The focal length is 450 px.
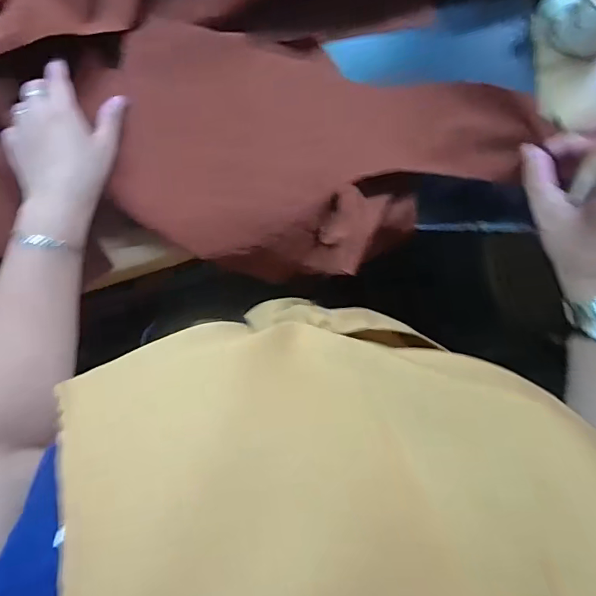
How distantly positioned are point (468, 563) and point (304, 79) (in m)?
0.388

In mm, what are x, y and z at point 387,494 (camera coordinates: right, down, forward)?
(31, 73, 188)

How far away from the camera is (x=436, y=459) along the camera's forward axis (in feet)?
0.654

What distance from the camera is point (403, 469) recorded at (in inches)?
7.72

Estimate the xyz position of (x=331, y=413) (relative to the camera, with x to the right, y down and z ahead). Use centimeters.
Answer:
(1.2, 5.1, 21.4)

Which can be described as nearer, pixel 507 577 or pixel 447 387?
pixel 507 577

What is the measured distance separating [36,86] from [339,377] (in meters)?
0.357

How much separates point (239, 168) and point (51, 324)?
213 millimetres

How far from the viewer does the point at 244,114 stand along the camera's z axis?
1.339ft

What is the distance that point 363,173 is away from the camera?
0.417 meters

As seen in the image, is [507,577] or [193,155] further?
[193,155]

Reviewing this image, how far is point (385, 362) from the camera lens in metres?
0.245

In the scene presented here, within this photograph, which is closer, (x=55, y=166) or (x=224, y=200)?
(x=55, y=166)

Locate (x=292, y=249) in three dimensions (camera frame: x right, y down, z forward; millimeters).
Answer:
(-9, -47, 417)

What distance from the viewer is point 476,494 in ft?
0.617

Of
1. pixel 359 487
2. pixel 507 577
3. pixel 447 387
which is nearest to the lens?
pixel 507 577

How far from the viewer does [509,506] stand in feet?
0.601

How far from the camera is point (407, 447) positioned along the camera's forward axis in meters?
0.204

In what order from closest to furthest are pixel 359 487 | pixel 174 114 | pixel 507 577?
pixel 507 577 < pixel 359 487 < pixel 174 114

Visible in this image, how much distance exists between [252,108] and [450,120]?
0.174 metres

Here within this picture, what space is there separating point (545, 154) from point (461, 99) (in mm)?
80

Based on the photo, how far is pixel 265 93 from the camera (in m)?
0.413

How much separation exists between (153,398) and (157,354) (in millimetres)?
35
